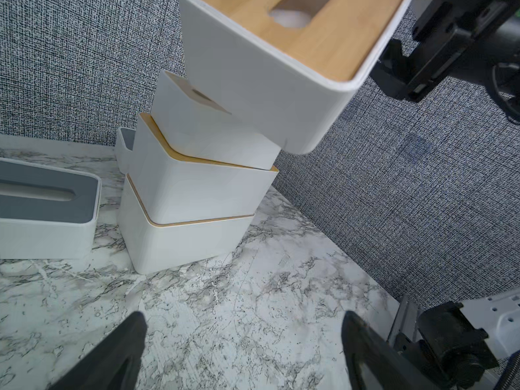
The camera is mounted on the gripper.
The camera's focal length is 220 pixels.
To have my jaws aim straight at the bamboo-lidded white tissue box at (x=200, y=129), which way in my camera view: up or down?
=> up
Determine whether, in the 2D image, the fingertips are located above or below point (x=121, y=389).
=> above
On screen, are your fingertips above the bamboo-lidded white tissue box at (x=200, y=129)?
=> no
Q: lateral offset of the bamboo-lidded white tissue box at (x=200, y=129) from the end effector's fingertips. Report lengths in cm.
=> 4.3 left
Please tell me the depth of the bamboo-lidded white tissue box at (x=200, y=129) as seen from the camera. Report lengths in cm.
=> 25.0
